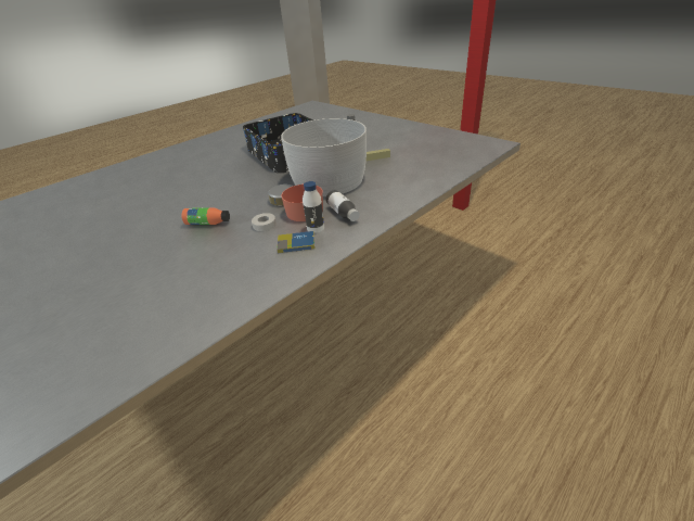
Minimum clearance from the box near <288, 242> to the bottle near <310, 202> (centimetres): 0.9
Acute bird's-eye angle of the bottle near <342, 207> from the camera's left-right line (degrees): 62
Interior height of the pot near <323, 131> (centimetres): 15.7
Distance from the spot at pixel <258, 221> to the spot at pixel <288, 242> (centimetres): 13.6
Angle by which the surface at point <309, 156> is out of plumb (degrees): 1
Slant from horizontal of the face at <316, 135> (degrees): 88
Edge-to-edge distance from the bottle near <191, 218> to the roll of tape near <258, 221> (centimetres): 7.3
